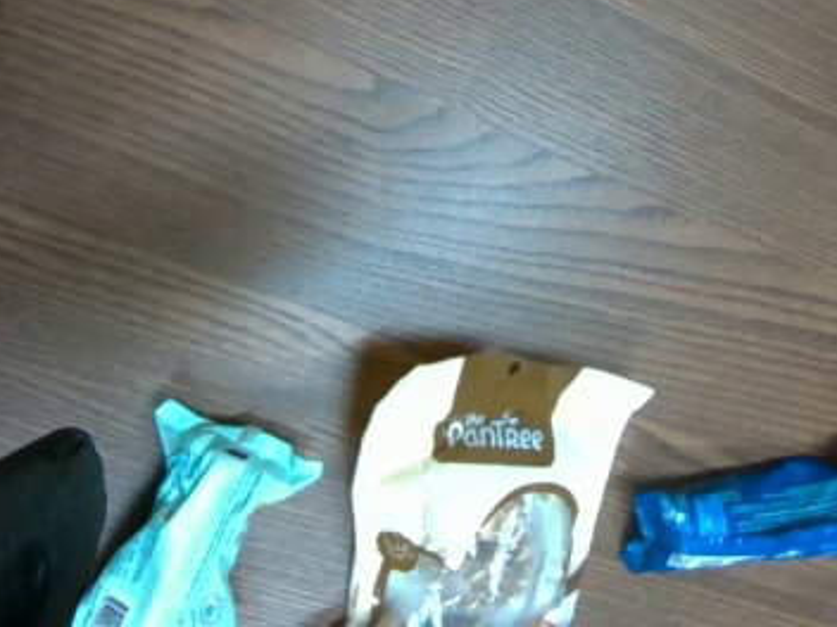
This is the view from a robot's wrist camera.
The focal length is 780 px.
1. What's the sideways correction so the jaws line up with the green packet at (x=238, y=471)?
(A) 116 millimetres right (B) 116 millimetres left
B
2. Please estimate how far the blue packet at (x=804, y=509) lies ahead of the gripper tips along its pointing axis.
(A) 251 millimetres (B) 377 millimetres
A
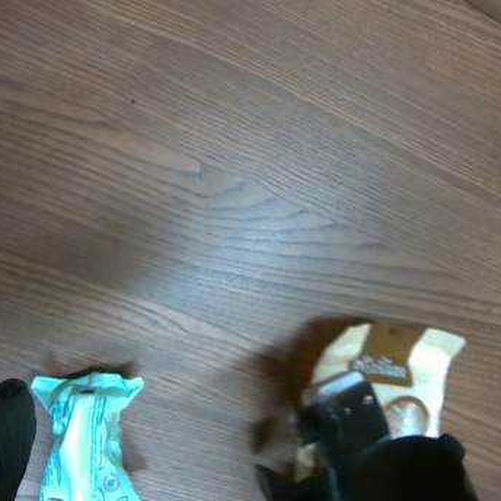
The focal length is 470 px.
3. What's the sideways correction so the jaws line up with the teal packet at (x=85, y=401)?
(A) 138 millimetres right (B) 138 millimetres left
B
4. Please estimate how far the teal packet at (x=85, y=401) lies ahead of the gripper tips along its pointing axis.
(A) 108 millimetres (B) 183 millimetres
B
